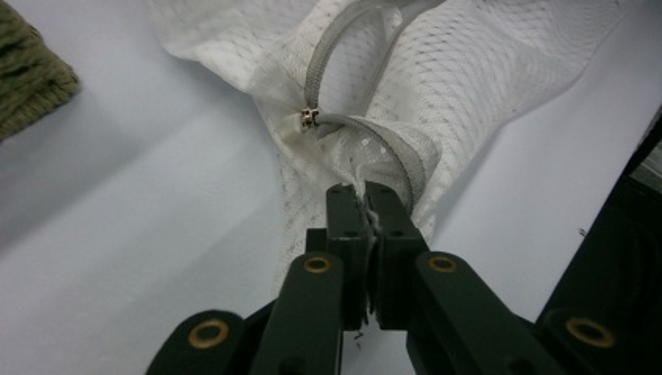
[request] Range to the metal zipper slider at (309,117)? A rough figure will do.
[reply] 125 mm
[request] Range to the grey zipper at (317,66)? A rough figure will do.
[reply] 129 mm
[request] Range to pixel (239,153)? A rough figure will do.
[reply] 144 mm
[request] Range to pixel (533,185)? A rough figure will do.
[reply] 157 mm
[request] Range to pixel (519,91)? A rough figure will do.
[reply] 175 mm
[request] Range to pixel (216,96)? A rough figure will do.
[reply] 154 mm
